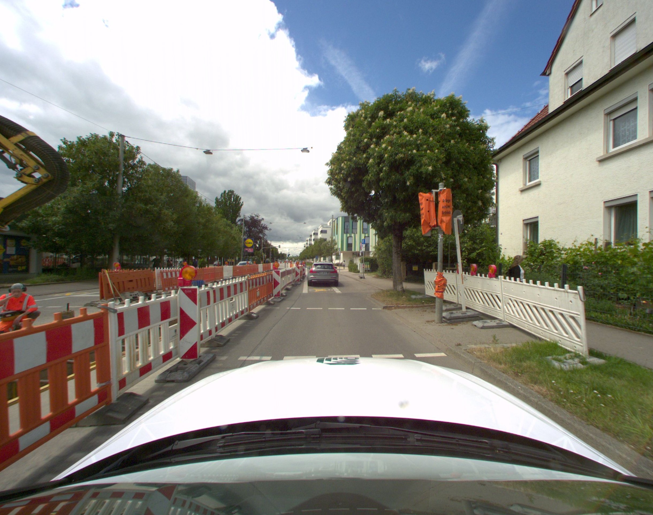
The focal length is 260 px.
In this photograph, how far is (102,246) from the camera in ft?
59.8

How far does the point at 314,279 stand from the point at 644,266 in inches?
469

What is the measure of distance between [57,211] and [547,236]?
89.8 feet

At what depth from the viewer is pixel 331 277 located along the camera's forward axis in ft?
48.1

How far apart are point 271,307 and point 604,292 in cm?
955

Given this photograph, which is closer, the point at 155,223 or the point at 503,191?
the point at 503,191

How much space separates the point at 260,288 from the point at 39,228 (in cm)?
1840

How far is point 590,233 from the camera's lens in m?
9.02

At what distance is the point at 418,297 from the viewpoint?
374 inches

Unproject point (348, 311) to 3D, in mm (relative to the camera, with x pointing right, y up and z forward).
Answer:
(707, -1628, 7890)

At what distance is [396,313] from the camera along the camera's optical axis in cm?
735

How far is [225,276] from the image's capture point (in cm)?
2091

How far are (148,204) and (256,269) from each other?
1258 centimetres

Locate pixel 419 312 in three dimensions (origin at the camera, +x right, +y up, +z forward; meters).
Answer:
(2.66, -1.56, 7.30)

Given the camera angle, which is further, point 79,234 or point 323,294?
point 79,234

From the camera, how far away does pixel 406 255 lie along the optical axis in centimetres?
2158

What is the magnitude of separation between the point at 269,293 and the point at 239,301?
11.0 feet

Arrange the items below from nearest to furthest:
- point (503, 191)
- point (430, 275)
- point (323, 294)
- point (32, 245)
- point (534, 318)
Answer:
point (534, 318), point (430, 275), point (323, 294), point (503, 191), point (32, 245)

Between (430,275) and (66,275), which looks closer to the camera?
(430,275)

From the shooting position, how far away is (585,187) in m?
9.22

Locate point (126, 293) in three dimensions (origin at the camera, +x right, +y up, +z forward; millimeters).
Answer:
(-7586, -1361, 10132)

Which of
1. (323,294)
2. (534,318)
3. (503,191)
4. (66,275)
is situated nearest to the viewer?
(534,318)

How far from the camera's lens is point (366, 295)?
445 inches
